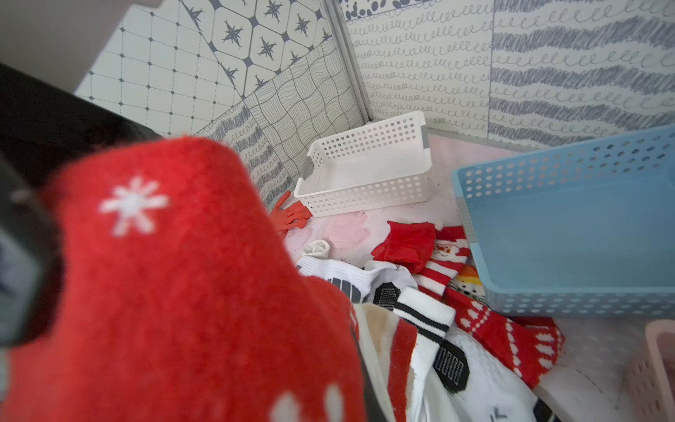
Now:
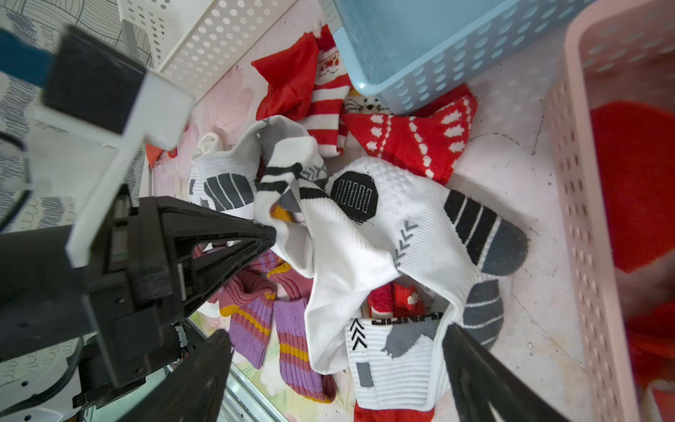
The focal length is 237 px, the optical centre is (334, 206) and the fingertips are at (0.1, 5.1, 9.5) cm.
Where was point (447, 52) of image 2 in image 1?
[552, 295]
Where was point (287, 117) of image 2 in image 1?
[408, 270]
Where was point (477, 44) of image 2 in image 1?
[572, 300]
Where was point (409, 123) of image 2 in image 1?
[506, 323]
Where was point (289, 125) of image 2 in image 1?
[407, 276]
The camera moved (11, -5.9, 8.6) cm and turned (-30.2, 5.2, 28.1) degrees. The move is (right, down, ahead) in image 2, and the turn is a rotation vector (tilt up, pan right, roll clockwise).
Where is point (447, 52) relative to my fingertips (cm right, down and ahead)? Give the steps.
Same point in image 1: (552, 295)
Lens distortion: small
With the camera's turn undone = (552, 295) rotated by (30.2, -5.2, -28.1) degrees = (512, 63)
Parallax in x = 512 − 447 = 65 px
Pixels from centre = 512 − 334 = 178 px
Depth = (focal length × move right − pixels from centre × move ahead) / parallax = (237 × 11 − 178 × 8.6) / 65 = (2607 − 1530.8) / 65 = 1076.2 / 65 = 16.6 cm
Right of the camera ≈ 7.9 cm
Down from the camera ≈ -10.1 cm
Offset = (right, down, depth) − fingertips = (7.9, -10.1, 16.6) − (0.1, 5.1, 9.5) = (7.8, -15.2, 7.1) cm
Between the fingers? no
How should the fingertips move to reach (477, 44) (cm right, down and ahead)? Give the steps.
Same point in image 1: (572, 300)
Lens distortion: small
With the camera's turn undone = (572, 300) rotated by (30.2, -5.2, -28.1) degrees = (530, 59)
Parallax in x = 530 − 477 = 53 px
Pixels from centre = 530 − 334 = 196 px
Depth = (focal length × move right − pixels from centre × move ahead) / parallax = (237 × 11 − 196 × 8.6) / 53 = (2607 − 1685.6) / 53 = 921.4 / 53 = 17.4 cm
Right of the camera ≈ 10.6 cm
Down from the camera ≈ -11.1 cm
Offset = (right, down, depth) − fingertips = (10.6, -11.1, 17.4) − (0.1, 5.1, 9.5) = (10.5, -16.2, 7.9) cm
Between the fingers? no
